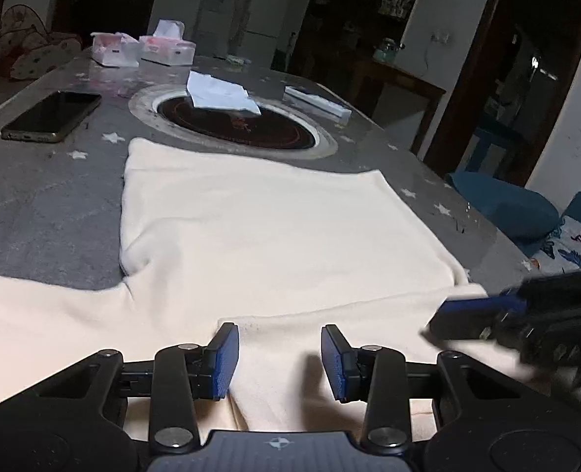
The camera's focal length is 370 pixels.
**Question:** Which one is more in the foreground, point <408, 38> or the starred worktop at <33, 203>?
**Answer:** the starred worktop at <33, 203>

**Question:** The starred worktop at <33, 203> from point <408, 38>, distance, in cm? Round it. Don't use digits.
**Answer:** three hundred nineteen centimetres

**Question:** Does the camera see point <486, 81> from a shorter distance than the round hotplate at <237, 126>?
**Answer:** no

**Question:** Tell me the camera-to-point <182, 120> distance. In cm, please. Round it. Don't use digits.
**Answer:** forty-six centimetres

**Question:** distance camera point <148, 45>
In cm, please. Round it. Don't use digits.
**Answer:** seventy-two centimetres

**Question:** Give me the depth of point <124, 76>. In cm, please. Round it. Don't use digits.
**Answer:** fifty-eight centimetres

